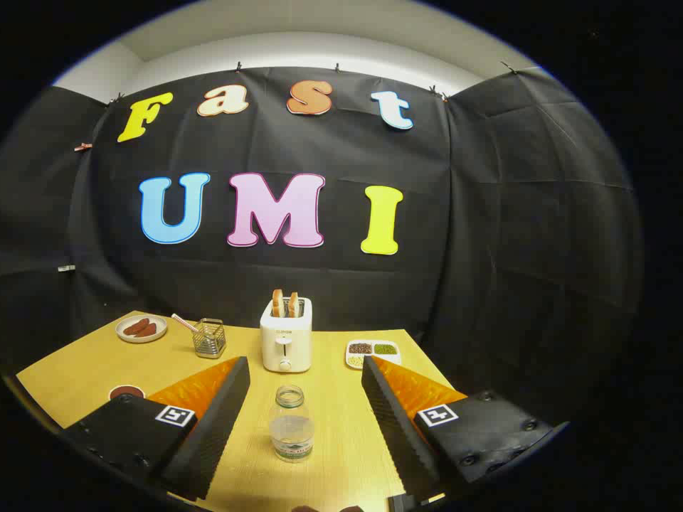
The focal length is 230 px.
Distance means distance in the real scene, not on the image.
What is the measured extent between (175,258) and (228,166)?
46.1 cm

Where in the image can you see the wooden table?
[75, 370]

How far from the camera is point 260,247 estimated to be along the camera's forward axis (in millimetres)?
792

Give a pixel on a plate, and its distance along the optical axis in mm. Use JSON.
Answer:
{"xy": [141, 328], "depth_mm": 526}

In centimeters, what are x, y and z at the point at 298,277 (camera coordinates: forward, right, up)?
(82.8, -15.4, -9.0)

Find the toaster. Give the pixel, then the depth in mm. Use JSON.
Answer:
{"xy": [286, 343], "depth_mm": 463}

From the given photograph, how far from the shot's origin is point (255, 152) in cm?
76.9

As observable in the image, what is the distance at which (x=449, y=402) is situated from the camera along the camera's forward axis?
76 mm

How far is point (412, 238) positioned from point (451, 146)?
0.608m

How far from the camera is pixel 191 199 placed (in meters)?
0.726

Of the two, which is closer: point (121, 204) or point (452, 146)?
point (121, 204)

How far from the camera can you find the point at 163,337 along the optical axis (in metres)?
0.561

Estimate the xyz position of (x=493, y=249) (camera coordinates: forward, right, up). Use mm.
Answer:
(812, 628, 39)

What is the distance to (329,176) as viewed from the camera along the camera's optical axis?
83.6 centimetres

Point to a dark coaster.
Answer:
[126,390]

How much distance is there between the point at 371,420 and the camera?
0.331m

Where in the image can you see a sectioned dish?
[373, 351]

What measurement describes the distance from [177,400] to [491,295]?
3.328 feet

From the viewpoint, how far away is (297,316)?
552 millimetres

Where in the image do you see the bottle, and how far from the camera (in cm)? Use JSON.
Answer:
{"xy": [291, 424], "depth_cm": 18.4}

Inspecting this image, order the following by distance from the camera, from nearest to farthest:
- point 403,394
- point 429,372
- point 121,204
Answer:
1. point 403,394
2. point 429,372
3. point 121,204

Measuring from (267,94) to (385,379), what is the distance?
45.60 inches

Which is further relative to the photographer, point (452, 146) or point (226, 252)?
point (452, 146)
